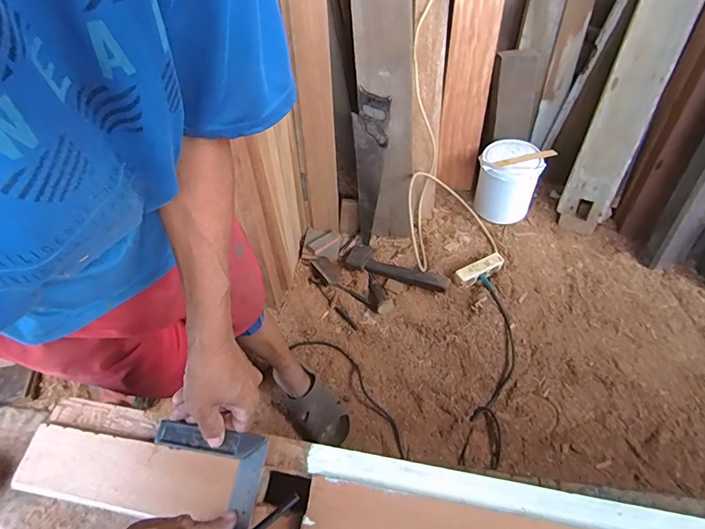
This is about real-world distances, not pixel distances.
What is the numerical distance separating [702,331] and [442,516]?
3.775 ft

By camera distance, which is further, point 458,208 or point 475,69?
point 458,208

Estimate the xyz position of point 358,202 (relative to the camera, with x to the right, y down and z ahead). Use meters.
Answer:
(0.020, -0.191, 1.273)

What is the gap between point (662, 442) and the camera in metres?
1.037

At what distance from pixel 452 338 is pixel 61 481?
915 mm

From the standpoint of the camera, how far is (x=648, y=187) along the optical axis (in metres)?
1.209

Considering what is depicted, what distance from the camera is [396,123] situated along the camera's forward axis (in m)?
1.107

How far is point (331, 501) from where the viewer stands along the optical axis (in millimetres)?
427

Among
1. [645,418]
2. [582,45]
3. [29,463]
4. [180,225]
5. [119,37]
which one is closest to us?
[119,37]

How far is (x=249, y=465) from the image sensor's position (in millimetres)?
448

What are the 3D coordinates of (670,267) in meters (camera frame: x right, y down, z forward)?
(0.951, 0.009, 1.233)

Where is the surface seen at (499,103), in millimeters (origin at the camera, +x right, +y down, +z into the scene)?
(453, -498, 1273)

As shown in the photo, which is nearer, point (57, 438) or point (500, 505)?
point (500, 505)

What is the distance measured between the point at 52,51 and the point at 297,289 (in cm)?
103.4

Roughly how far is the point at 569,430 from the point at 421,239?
2.141 ft

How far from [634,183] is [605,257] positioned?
0.233 m

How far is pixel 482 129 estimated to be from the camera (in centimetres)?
125.6

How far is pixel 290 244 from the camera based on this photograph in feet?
3.941

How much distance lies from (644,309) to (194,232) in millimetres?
1265

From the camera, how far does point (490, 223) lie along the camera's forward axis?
1.333m

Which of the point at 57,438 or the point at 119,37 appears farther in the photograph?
the point at 57,438

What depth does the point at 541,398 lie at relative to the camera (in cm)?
108.9

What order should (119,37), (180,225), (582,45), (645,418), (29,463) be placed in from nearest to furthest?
(119,37)
(180,225)
(29,463)
(645,418)
(582,45)
